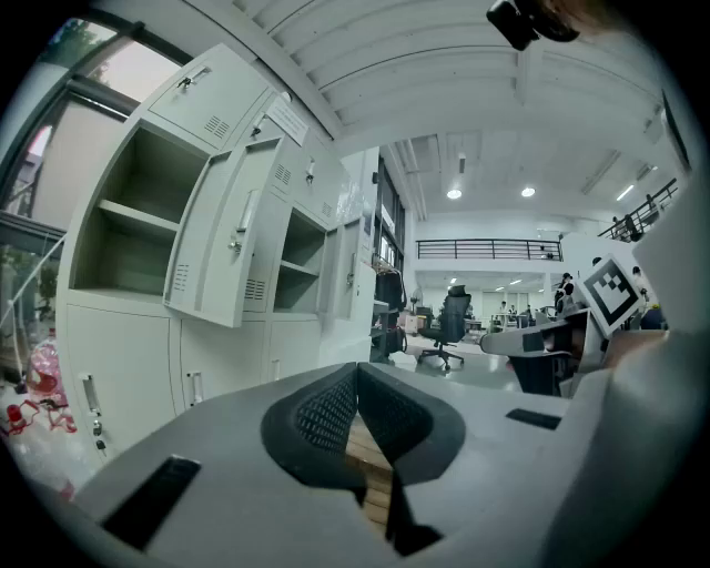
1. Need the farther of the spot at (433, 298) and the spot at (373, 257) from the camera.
The spot at (433, 298).
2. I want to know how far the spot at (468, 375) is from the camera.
1.8m.
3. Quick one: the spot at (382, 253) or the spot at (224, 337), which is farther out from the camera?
The spot at (382, 253).
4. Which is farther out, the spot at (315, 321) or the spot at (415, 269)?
The spot at (415, 269).
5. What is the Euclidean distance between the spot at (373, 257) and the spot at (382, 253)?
1.4m.
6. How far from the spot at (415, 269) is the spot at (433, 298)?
1.3m.
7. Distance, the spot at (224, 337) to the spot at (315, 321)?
0.4m.
